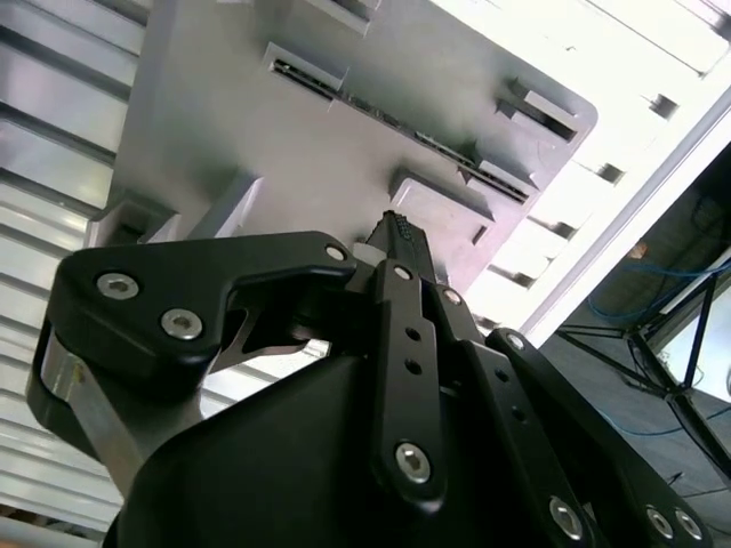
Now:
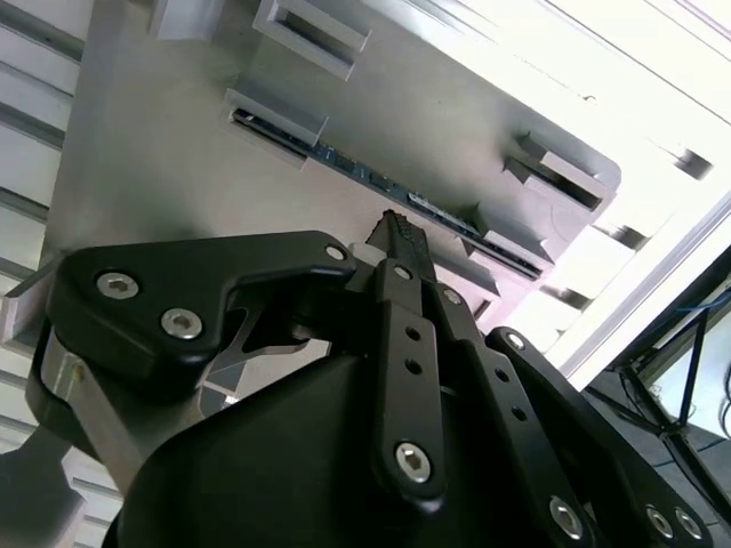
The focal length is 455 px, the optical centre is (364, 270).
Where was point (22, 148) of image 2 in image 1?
[95, 101]
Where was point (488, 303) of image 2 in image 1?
[484, 228]
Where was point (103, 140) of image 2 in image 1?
[163, 92]
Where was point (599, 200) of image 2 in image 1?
[574, 132]
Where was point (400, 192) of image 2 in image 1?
[409, 129]
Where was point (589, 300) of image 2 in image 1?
[575, 230]
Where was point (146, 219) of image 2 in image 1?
[197, 160]
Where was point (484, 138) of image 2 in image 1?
[480, 84]
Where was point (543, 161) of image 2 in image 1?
[526, 99]
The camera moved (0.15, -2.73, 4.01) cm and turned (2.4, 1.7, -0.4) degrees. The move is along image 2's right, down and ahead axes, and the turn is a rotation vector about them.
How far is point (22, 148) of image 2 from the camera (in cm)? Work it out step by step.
Same point in image 1: (95, 101)
Lens distortion: small
With the camera's turn undone = (95, 101) rotated by (-2.4, -1.7, 0.4) degrees = (82, 118)
Parallax in x = 82 - 22 = 60 px
Pixels from centre = 82 - 364 = -282 px
Depth = (focal length * move right - pixels from centre * move ahead) / parallax = (455 * 0.15 - (-282) * 4.01) / 60 = (68.25 - (-1130.82)) / 60 = 1199.07 / 60 = 20.0 cm
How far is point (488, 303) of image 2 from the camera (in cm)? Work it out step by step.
Same point in image 1: (484, 228)
Lens distortion: small
With the camera's turn undone = (484, 228) rotated by (-2.4, -1.7, 0.4) degrees = (470, 248)
Parallax in y = 248 - 303 = -55 px
Pixels from centre = 248 - 270 = -22 px
Depth = (focal length * move down - pixels from centre * move ahead) / parallax = (455 * (-2.73) - (-22) * 4.01) / (-55) = (-1242.15 - (-88.22)) / (-55) = -1153.93 / (-55) = 21.0 cm
